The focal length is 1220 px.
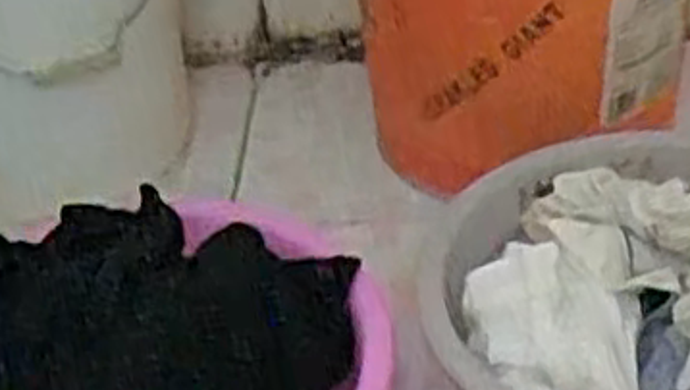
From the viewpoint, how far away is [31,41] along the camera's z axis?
919 millimetres

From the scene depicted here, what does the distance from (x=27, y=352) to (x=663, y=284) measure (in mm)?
407

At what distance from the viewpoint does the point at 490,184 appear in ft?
2.846

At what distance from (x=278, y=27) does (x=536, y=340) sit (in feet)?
1.911

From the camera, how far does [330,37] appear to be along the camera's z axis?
1.257 meters

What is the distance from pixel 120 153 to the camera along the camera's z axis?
1.070 meters

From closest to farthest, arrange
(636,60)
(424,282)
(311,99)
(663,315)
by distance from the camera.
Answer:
(663,315)
(424,282)
(636,60)
(311,99)

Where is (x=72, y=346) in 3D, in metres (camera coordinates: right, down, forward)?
(-0.174, 0.097, 0.778)

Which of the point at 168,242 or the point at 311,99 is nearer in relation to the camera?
the point at 168,242

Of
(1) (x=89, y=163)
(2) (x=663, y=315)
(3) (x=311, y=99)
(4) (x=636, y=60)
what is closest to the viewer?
(2) (x=663, y=315)

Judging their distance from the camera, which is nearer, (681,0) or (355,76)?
(681,0)

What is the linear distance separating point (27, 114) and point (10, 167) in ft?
0.218

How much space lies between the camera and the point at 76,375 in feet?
2.563

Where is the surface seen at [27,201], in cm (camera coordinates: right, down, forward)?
(-27.7, 0.6, 107.1)

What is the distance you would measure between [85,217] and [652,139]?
1.362 feet

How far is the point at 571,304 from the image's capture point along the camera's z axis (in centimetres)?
76.2

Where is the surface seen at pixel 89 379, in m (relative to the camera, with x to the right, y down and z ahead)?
(-0.165, 0.119, 0.784)

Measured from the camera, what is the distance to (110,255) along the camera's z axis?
0.778 metres

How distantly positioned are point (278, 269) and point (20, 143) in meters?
0.324

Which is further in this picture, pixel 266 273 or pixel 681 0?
pixel 681 0

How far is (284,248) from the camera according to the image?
809mm

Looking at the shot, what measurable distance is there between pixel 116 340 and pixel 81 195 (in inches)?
12.90

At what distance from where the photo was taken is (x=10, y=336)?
2.520ft
